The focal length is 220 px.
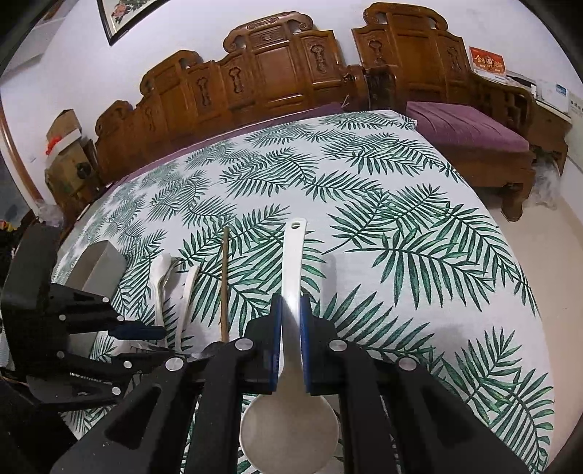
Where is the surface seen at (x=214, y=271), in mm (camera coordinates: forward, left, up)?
(245, 86, -29)

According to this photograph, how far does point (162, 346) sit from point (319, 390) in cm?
19.2

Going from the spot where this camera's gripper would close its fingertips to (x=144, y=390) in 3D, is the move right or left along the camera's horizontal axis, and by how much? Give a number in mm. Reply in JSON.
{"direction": "left", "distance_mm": 48}

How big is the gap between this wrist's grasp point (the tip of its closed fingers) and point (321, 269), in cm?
8.6

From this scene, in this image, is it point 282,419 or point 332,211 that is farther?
point 332,211

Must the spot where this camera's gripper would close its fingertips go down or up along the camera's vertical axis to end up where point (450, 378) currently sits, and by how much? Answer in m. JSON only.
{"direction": "down", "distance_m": 0.059}

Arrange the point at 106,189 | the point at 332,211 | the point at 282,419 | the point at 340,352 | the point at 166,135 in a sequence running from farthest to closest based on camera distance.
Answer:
the point at 106,189, the point at 166,135, the point at 332,211, the point at 282,419, the point at 340,352

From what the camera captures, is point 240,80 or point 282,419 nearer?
point 282,419

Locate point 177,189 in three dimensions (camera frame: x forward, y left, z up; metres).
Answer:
(0.456, 0.257, 0.129)

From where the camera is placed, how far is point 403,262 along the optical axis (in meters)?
0.19

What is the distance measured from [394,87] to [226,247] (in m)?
0.69

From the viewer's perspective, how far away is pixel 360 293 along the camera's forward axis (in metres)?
0.18

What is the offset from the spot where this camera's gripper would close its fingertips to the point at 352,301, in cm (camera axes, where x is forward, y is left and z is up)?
(4.9, -5.1, -1.0)

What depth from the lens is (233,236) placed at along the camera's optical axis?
27.9 centimetres

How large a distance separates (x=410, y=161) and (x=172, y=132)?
1.49m

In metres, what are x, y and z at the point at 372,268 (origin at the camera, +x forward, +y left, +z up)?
(0.195, -0.075, -0.021)

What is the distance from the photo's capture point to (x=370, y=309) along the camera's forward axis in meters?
0.17

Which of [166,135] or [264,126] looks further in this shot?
[166,135]

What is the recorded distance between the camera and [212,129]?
118.5 centimetres

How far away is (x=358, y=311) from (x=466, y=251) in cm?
13.0

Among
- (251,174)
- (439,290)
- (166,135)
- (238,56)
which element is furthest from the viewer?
(166,135)

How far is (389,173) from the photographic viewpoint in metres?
0.29

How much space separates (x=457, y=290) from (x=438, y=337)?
0.159ft

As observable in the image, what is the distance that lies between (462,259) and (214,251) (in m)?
0.28

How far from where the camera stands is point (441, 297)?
0.506ft

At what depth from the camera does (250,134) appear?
59.2cm

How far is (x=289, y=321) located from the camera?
0.12 meters
